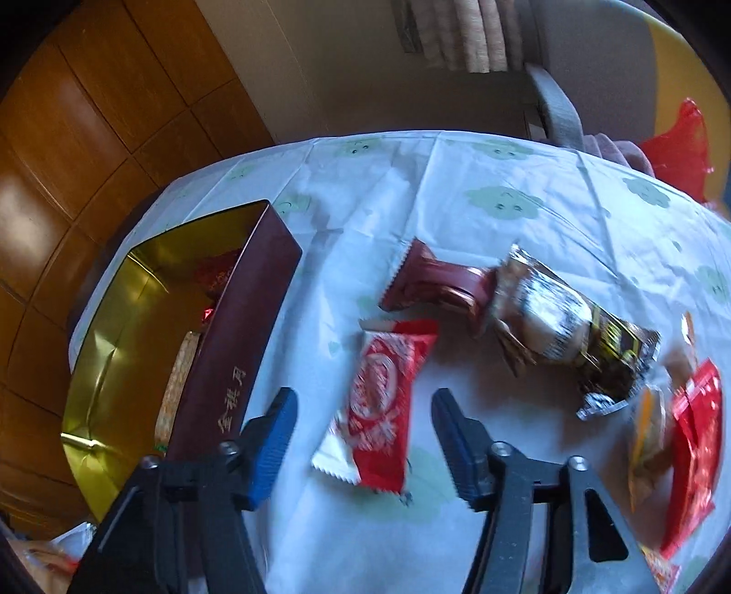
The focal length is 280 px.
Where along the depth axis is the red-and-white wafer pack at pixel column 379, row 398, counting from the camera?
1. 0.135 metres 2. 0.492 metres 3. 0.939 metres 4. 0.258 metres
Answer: 1. 0.135 metres
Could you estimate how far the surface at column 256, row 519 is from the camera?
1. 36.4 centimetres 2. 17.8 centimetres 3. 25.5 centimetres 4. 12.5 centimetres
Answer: 4. 12.5 centimetres
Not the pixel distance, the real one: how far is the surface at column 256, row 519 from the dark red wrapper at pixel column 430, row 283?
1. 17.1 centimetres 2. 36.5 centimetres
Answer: 1. 17.1 centimetres
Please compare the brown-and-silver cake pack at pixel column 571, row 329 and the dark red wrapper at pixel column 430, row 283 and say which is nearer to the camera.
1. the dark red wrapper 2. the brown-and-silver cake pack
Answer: 2. the brown-and-silver cake pack
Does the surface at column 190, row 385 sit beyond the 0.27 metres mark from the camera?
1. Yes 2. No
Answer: 2. No
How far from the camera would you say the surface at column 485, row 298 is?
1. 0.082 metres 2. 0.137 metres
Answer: 2. 0.137 metres
